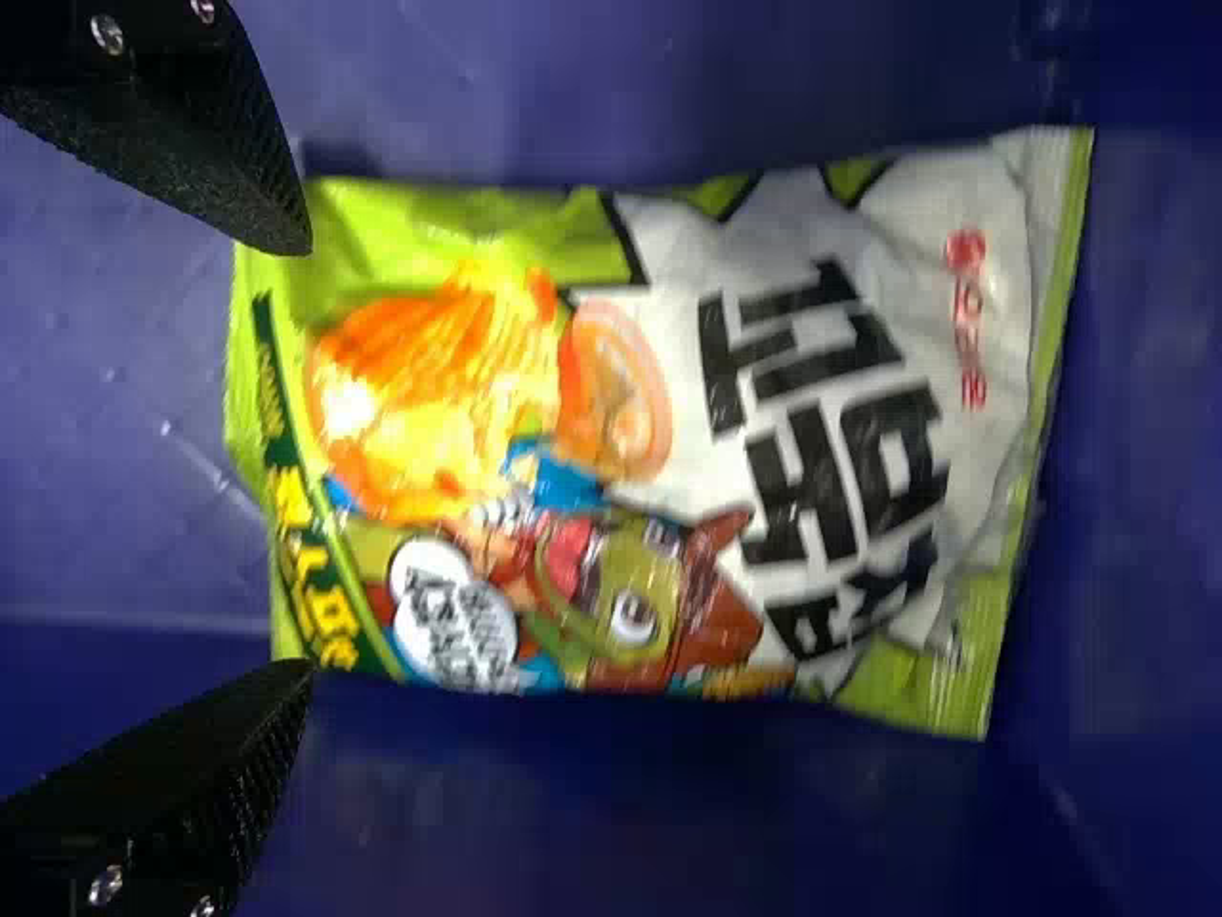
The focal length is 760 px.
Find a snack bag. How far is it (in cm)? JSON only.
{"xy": [694, 440], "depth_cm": 19.0}
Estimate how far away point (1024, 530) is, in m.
0.206
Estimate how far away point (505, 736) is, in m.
0.226
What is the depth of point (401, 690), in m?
0.244
